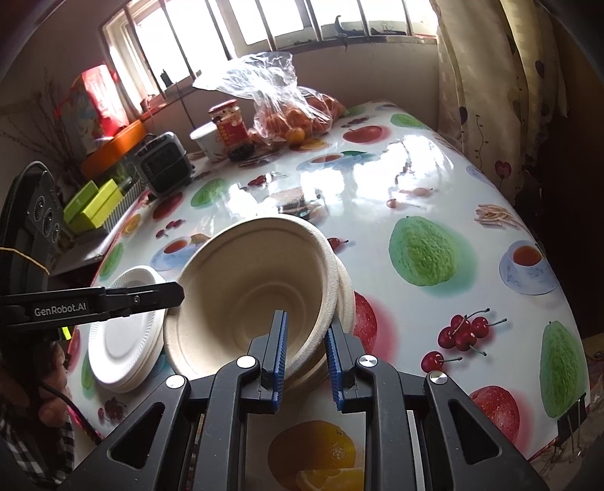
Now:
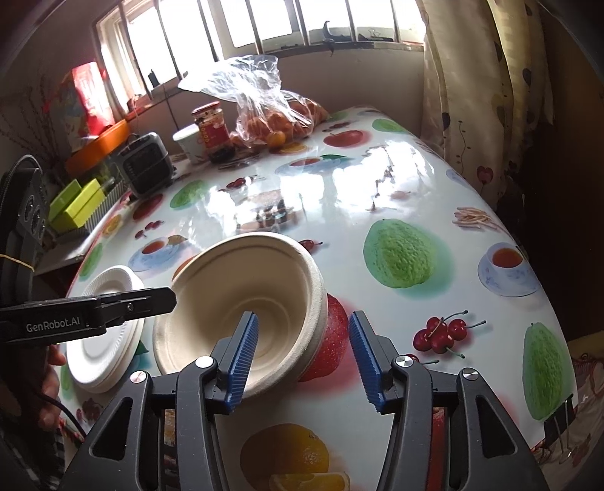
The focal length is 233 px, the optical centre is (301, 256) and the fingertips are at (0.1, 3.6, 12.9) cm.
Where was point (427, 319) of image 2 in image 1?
[452, 317]
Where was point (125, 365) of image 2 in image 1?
[150, 364]
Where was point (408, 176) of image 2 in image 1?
[429, 172]
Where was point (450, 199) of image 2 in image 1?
[471, 196]
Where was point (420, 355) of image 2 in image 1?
[444, 352]
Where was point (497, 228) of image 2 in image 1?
[517, 226]
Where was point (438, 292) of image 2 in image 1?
[462, 290]
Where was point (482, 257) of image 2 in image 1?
[503, 254]
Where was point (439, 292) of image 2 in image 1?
[462, 290]
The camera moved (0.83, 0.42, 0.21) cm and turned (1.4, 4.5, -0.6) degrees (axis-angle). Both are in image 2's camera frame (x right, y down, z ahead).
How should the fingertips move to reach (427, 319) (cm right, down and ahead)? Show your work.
Match in image 1: (452, 317)
Lens distortion: too large to triangulate
Depth ≈ 16.5 cm
Right of the camera ≈ 10.3 cm
Down from the camera ≈ 5.1 cm
Offset = (right, down, depth) − fingertips = (10.3, 5.1, 16.5) − (0.1, 3.6, 12.9) = (10.2, 1.5, 3.6) cm
Would closing now pinch that exact spot? no
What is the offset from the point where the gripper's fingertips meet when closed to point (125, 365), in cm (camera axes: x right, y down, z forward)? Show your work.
Match in image 1: (150, 364)
Lens distortion: too large to triangulate
Depth ≈ 17.1 cm
Right of the camera ≈ -18.3 cm
Down from the camera ≈ 11.3 cm
Offset = (right, down, depth) − fingertips = (-18.3, 11.3, 17.1) − (0.1, 3.6, 12.9) = (-18.4, 7.7, 4.2) cm
Would closing now pinch that exact spot? no
